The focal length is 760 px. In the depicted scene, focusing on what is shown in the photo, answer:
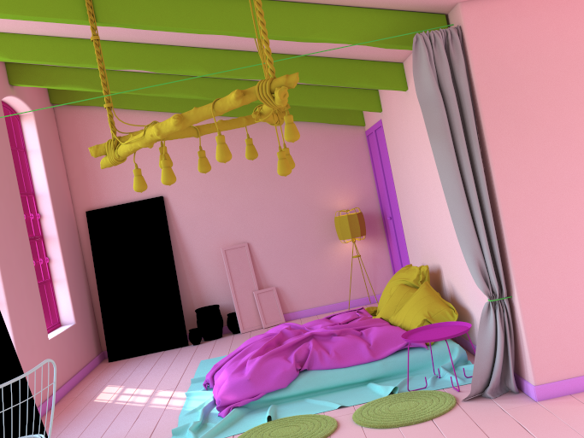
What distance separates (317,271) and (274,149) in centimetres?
194

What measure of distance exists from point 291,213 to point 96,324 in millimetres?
3318

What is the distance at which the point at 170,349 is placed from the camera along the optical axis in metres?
11.0

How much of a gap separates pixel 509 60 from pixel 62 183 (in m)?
7.44

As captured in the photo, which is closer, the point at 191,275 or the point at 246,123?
the point at 246,123

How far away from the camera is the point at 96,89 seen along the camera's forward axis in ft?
31.0

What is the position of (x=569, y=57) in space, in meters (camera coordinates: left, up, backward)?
(-2.01, 1.17, -5.41)

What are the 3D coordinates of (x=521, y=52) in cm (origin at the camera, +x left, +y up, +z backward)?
(-165, 120, -540)

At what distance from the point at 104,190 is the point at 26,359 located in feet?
12.0

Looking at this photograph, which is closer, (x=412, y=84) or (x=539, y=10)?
(x=539, y=10)

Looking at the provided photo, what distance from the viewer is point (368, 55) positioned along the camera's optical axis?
7.45 m

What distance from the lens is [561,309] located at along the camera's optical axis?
5.44 m

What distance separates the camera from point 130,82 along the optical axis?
9452mm

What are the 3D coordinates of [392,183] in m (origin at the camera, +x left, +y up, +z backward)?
(-1.31, 0.46, -9.82)

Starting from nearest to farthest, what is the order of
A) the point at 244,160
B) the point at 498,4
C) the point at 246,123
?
1. the point at 498,4
2. the point at 246,123
3. the point at 244,160

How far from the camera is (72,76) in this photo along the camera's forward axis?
371 inches

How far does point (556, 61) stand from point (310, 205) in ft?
20.6

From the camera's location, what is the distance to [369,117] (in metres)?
10.7

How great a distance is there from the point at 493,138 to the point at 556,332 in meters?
1.47

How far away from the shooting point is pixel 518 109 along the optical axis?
5.41 metres

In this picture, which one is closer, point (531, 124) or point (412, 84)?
point (531, 124)

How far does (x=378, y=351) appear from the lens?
275 inches

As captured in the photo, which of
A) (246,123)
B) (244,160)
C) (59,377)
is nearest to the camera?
(246,123)
